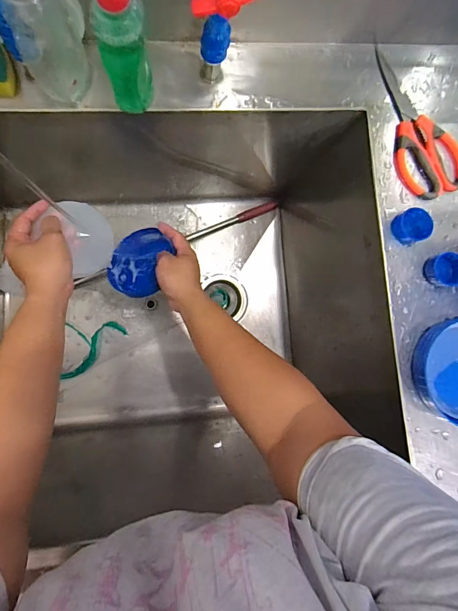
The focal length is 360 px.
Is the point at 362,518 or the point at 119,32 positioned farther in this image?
the point at 119,32

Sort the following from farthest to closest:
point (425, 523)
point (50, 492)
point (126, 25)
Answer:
point (50, 492), point (126, 25), point (425, 523)

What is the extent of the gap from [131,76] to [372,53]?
31.4cm

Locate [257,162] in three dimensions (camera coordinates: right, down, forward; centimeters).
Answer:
(6.3, -33.5, 78.9)

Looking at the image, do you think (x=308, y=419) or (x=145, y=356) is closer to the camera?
(x=308, y=419)

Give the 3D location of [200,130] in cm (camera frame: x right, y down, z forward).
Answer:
(-6.5, -38.7, 73.4)

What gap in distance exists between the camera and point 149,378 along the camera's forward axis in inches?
30.33

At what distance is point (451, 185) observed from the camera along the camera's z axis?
1.465 feet

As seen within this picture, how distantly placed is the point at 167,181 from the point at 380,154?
478 mm

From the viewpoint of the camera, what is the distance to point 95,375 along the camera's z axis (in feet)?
2.458

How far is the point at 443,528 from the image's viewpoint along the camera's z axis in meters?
0.225

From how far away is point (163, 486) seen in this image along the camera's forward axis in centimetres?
77.6

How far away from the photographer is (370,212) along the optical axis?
45.6cm

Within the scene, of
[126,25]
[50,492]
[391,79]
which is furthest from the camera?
[50,492]

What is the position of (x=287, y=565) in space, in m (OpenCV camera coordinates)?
(0.031, 0.143, 0.227)

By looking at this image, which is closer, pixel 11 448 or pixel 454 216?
pixel 11 448

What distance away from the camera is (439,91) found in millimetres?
457

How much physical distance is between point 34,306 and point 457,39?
614 millimetres

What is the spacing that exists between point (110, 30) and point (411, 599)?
429 millimetres

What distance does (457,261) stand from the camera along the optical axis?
1.429 feet

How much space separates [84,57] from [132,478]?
743 millimetres

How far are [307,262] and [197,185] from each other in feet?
1.008

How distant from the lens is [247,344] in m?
0.426
